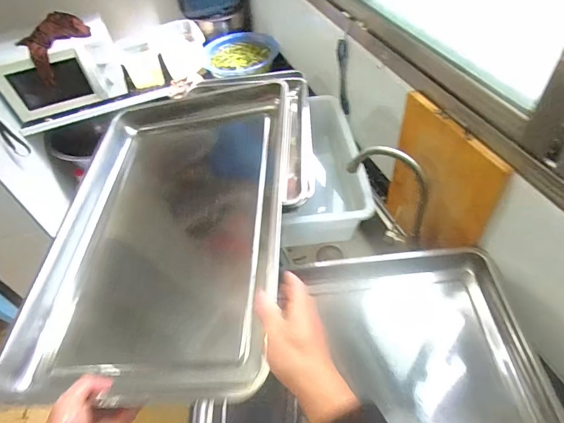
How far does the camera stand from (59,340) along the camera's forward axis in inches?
22.20

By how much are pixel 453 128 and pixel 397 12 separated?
0.281 metres

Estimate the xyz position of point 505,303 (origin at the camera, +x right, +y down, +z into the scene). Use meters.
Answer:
(0.414, 0.170, 0.698)

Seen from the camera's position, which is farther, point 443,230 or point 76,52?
point 76,52

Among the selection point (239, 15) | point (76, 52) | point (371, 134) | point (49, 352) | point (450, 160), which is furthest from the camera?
point (239, 15)

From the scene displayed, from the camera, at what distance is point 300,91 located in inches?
41.42

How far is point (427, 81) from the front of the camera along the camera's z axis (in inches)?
29.62

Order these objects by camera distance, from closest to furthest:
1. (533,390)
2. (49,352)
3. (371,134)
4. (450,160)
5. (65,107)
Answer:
(49,352) < (533,390) < (450,160) < (371,134) < (65,107)

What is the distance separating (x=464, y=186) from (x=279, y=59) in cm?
92.2

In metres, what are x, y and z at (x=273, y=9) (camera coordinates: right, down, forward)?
(-0.028, -0.683, 1.277)

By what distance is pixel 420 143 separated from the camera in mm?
794

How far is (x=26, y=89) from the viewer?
118.3cm

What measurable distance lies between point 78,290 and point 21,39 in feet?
2.977

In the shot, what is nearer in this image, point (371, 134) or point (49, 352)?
point (49, 352)

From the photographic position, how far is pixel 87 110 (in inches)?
52.99

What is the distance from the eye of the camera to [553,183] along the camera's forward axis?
0.563 m

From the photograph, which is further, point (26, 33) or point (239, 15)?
point (239, 15)

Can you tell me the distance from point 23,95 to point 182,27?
592 millimetres

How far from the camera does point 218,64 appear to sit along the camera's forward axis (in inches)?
53.77

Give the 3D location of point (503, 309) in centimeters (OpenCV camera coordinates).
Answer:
(40.8, 18.2, 69.6)

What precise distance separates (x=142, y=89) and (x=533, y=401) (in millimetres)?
1417

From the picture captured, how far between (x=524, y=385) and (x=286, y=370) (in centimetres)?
51.3

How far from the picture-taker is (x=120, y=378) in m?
0.463
